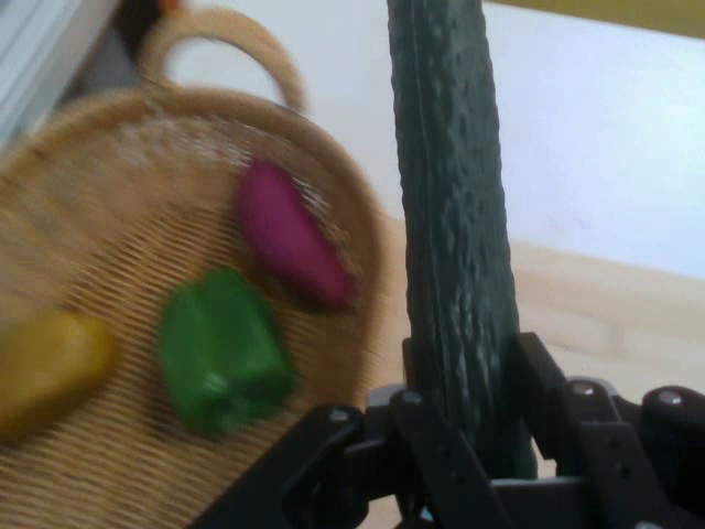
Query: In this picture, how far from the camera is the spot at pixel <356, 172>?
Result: Approximately 41.7 cm.
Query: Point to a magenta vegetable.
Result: <292, 236>
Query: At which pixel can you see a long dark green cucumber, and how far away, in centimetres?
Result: <452, 211>, 17.2 cm
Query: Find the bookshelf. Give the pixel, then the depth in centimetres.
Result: I don't see a bookshelf.
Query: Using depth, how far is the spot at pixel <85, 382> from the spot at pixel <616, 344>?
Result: Around 32.2 cm.
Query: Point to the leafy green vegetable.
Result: I can't tell, because I don't see any leafy green vegetable.
